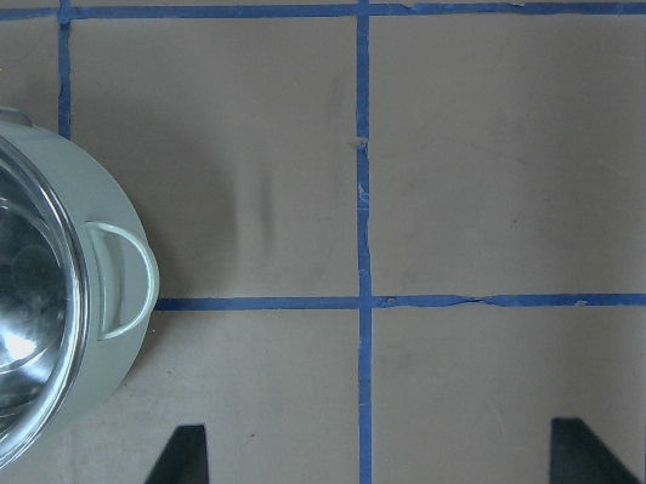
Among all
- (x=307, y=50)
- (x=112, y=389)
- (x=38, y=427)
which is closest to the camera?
(x=38, y=427)

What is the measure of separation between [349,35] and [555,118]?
18.0cm

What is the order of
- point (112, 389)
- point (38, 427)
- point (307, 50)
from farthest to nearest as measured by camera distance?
point (307, 50), point (112, 389), point (38, 427)

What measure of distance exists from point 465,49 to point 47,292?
0.375m

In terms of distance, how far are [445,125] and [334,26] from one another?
0.120 metres

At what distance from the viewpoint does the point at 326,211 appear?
1.509 feet

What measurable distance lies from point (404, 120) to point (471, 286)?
0.146 metres

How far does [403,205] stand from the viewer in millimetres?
459

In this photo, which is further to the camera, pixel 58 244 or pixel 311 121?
pixel 311 121

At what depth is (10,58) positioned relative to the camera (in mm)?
458

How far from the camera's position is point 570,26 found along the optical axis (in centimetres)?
44.9

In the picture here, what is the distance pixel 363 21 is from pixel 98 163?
0.244 meters

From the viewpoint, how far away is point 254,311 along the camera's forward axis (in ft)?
1.524

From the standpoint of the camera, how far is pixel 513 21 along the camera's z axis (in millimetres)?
450

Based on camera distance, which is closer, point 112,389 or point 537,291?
point 112,389

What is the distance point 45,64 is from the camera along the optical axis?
45.8cm

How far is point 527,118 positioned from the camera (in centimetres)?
45.3

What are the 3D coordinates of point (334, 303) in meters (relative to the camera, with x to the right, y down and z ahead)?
(0.009, 0.051, 0.463)

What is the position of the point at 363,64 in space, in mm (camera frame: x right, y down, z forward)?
(33, -144, 454)

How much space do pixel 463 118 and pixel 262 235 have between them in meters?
0.189

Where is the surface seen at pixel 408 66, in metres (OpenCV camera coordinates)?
(0.069, -0.143, 0.453)

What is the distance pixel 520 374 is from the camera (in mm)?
462

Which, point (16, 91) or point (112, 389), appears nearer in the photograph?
point (112, 389)
